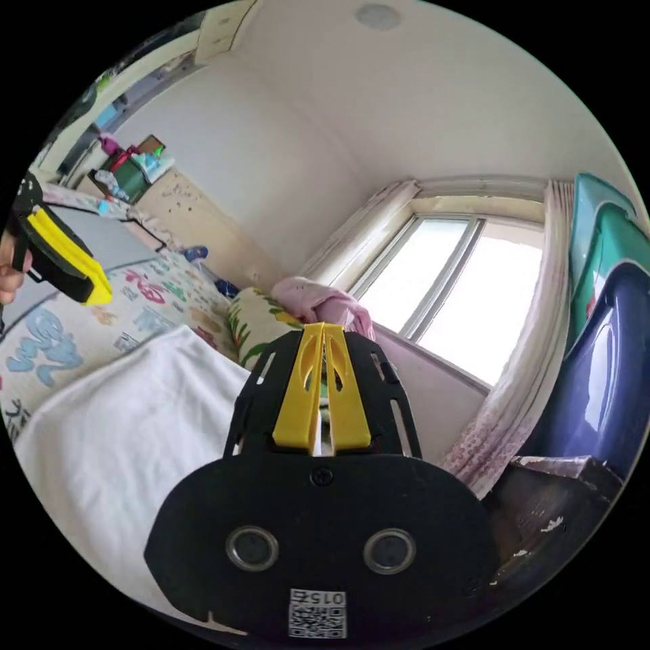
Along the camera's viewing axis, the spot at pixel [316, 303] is 34 inches out.
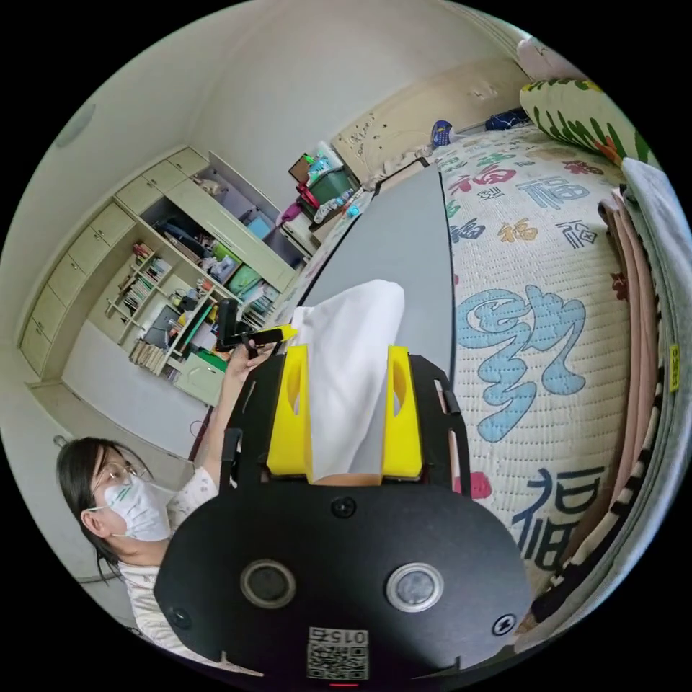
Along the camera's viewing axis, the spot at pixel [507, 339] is 8 inches out.
